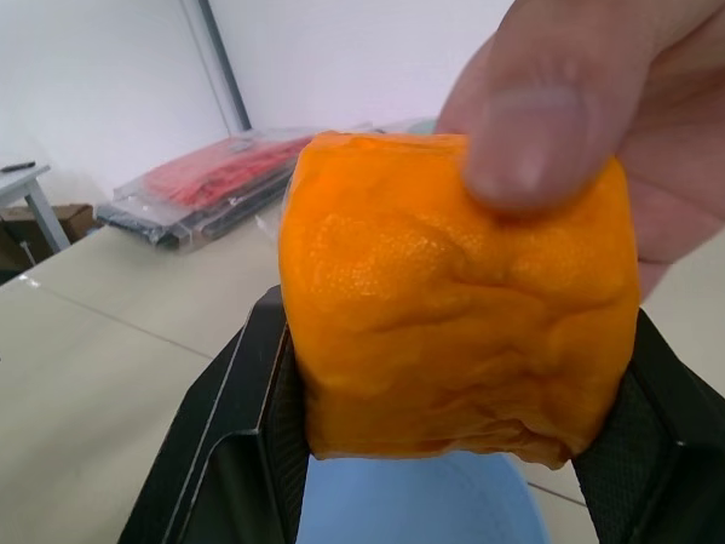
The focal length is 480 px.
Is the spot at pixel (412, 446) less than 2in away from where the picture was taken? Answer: Nope.
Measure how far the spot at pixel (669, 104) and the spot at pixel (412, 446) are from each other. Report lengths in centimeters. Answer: They're about 8.8cm apart.
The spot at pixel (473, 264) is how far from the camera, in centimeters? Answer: The depth is 6.1cm.
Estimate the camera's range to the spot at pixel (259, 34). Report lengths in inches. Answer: I'd estimate 32.6in.
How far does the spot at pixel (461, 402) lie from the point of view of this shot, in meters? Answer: 0.071m from the camera.
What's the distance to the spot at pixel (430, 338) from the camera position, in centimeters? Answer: It's roughly 6.4cm from the lens.
